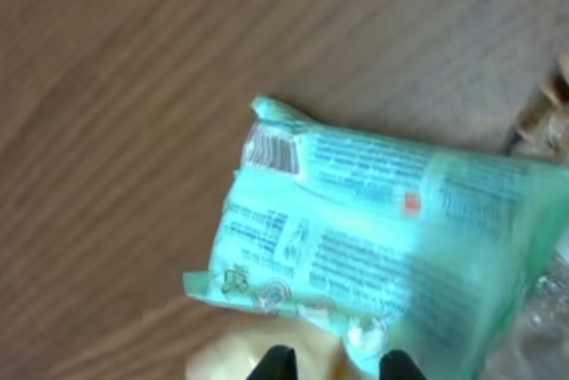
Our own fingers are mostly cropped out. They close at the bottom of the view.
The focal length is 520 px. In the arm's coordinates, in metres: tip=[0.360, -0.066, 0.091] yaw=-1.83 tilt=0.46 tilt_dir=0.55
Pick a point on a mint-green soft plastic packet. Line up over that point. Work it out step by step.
Mint-green soft plastic packet: pixel (380, 244)
Going straight down, the gripper lands at: (421, 272)
Gap right in the image: about -0.013 m
Gap up in the image: about 0.008 m
Image right, in the arm's axes = (cos(yaw), sin(yaw)) = (cos(-1.83), sin(-1.83)) = (-0.256, -0.967)
Image up, in the arm's axes = (-sin(yaw), cos(yaw)) = (0.967, -0.256)
Move = gap right * image right + gap up * image up = -0.013 * (-0.256, -0.967) + 0.008 * (0.967, -0.256) = (0.011, 0.011) m
New position = tip + move = (0.360, -0.066) + (0.011, 0.011) = (0.371, -0.055) m
Distance to move = sqrt(0.011^2 + 0.011^2) = 0.016 m
Lined up before the move (within 0.02 m)? 0.016 < 0.02, so yes
